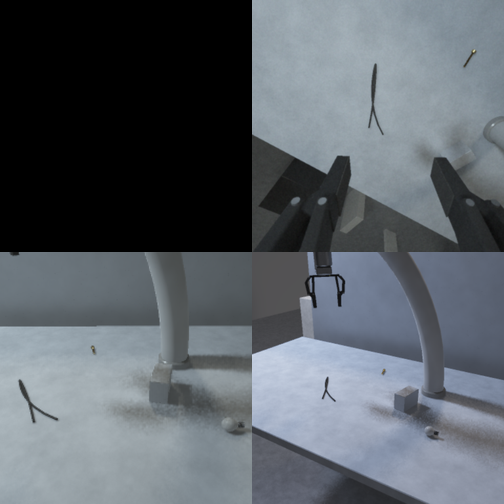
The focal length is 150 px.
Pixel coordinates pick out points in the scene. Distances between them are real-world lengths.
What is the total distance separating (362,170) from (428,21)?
0.468 meters

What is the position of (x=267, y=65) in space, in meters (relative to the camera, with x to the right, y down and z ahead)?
(-0.267, -0.145, 0.377)

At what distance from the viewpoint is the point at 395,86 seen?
1.310 ft

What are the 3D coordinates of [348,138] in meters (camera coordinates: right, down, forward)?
(-0.092, 0.040, 0.470)

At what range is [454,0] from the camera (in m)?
0.319

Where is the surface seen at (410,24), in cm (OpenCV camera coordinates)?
(7.6, -23.0, 33.8)

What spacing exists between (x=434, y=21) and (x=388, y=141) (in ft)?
1.096

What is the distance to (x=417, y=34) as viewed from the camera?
34.7 centimetres

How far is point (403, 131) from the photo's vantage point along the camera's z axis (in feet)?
1.507

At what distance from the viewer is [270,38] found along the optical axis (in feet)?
1.152

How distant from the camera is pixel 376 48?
360 mm

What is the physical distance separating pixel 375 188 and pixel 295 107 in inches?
15.17

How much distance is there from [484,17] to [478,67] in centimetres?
10.9

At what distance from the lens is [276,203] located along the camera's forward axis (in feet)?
4.943

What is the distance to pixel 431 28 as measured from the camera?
1.121 ft

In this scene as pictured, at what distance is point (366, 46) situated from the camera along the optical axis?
1.176ft

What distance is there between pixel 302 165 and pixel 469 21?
66.77 inches
